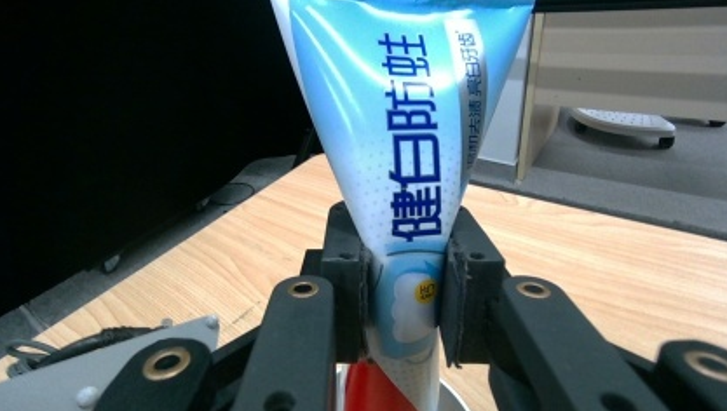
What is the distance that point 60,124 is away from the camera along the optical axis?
1033mm

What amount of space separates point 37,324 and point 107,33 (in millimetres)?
885

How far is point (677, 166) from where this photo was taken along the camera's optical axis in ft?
4.76

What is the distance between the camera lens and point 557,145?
5.597 feet

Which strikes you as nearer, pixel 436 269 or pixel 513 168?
pixel 436 269

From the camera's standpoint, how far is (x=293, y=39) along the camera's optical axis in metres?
0.08

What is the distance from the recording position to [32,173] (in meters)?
1.02

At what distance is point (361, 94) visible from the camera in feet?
0.24

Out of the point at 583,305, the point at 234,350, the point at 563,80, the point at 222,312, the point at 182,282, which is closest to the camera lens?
the point at 234,350

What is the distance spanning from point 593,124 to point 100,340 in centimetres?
193.9

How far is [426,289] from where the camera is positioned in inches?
3.28

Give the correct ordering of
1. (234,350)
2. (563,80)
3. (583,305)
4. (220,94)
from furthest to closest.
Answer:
1. (220,94)
2. (563,80)
3. (583,305)
4. (234,350)

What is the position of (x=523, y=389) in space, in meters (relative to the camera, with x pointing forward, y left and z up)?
(0.064, -0.027, -0.031)

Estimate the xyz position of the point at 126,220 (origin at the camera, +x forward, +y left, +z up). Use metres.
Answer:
(1.277, 0.806, -0.051)

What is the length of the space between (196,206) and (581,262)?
4.781ft

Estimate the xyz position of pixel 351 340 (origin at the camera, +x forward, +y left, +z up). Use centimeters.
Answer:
(8.0, 0.3, -2.8)

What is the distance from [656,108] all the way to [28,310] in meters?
2.05

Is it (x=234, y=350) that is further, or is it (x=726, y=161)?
(x=726, y=161)

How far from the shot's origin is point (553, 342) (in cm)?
5.6

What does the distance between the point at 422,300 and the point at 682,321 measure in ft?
0.96

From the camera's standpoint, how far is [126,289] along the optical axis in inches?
14.55

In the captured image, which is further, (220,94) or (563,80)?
(220,94)

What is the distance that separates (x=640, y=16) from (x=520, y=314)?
1372 mm
